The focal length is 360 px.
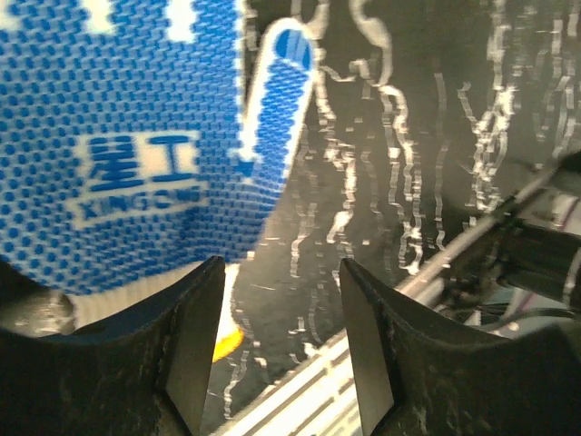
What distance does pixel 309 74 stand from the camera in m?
0.17

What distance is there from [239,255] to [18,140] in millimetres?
92

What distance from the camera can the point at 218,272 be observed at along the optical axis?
0.448 feet

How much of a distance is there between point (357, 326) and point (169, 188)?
0.09 m

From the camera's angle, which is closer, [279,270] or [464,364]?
[464,364]

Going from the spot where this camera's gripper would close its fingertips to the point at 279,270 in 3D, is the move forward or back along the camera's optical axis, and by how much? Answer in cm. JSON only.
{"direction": "forward", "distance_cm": 4.4}

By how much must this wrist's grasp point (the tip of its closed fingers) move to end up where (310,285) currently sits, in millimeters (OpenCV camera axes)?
(17, 19, 62)

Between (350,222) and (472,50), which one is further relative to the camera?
(472,50)

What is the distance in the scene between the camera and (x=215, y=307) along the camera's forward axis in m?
0.13

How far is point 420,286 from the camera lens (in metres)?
0.28

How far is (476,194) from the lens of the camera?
30.3 cm

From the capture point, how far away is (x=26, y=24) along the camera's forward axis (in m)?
0.11

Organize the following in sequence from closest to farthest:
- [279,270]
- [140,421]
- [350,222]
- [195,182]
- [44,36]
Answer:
1. [140,421]
2. [44,36]
3. [195,182]
4. [279,270]
5. [350,222]

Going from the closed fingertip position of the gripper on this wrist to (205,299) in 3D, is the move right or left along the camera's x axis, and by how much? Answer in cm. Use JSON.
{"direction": "left", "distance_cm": 2.5}

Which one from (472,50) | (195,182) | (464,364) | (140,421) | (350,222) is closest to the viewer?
(464,364)

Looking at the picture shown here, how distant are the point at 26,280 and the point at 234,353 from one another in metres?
0.10

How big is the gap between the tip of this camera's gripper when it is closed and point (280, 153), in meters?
0.05

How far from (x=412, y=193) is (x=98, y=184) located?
0.651ft

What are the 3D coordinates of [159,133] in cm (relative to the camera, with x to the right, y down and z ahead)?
(-4.7, -3.4, 13.5)

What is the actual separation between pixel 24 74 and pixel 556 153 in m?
0.47

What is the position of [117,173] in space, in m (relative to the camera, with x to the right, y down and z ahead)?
(-0.061, -0.017, 0.130)

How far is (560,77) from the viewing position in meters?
0.34

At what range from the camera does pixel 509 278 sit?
337mm

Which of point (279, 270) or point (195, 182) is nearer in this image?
point (195, 182)

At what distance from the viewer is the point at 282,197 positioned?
0.602ft

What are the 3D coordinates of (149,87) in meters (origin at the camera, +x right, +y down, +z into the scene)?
(-0.049, -0.049, 0.130)

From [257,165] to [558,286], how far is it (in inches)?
11.57
